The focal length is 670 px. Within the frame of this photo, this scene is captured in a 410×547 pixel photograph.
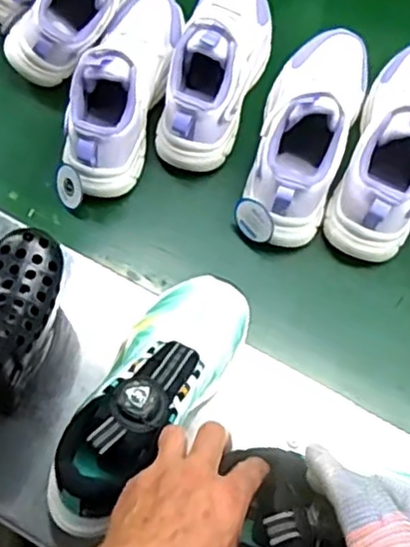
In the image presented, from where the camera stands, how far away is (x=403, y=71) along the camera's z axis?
2.349ft

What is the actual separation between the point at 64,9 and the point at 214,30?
0.17 meters

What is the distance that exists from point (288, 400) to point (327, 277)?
0.446ft

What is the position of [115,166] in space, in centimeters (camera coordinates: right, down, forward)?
(-9.2, -11.0, 68.1)

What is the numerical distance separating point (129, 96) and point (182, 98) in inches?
2.08

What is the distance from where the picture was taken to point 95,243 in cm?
69.3

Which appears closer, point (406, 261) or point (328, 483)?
point (328, 483)

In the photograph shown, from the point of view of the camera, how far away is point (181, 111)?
62.5 centimetres

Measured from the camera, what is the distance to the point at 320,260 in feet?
2.31

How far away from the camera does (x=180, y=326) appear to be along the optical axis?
0.58 metres

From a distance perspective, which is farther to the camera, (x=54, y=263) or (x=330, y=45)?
(x=330, y=45)

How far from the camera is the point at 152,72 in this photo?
2.284 feet

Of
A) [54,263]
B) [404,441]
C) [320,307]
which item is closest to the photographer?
[54,263]

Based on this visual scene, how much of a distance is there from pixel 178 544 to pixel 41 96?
0.52 meters

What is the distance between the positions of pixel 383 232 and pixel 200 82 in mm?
248

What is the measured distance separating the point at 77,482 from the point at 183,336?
0.472 ft

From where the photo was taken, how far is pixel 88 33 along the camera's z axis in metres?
0.70

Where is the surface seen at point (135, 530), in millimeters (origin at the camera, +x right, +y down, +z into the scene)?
(-44, 159, 430)

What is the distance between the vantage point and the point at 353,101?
2.343 ft

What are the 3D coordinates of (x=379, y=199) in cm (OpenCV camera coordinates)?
(15.5, -6.7, 60.5)

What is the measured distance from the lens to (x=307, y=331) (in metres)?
0.69

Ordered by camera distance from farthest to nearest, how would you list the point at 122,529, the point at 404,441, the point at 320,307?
1. the point at 320,307
2. the point at 404,441
3. the point at 122,529

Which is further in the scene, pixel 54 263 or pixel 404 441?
pixel 404 441
